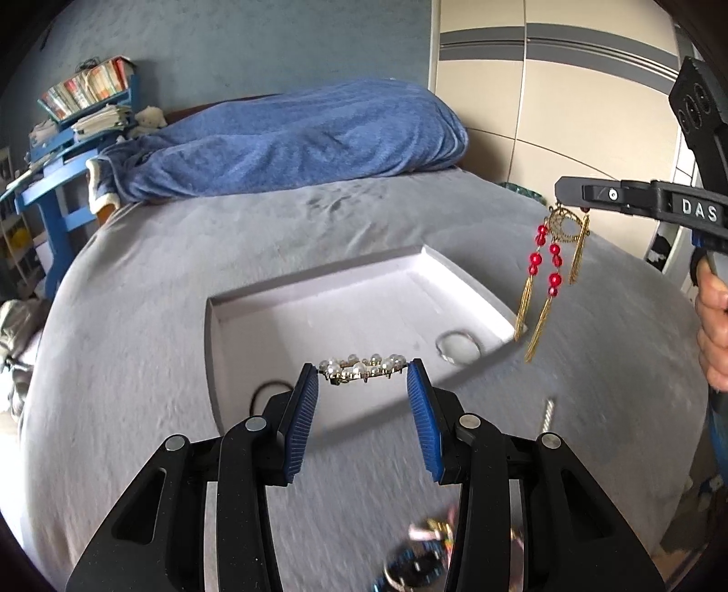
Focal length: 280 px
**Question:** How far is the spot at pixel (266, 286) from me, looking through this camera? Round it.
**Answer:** That's 12 in.

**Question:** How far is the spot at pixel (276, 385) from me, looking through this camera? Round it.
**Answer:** That's 9 in.

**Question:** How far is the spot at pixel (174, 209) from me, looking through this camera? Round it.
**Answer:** That's 25 in.

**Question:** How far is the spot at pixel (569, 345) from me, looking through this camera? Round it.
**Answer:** That's 11 in.

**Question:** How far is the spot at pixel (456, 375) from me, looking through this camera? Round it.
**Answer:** That's 9 in.

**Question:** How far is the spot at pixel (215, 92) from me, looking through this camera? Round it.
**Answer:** That's 42 in.

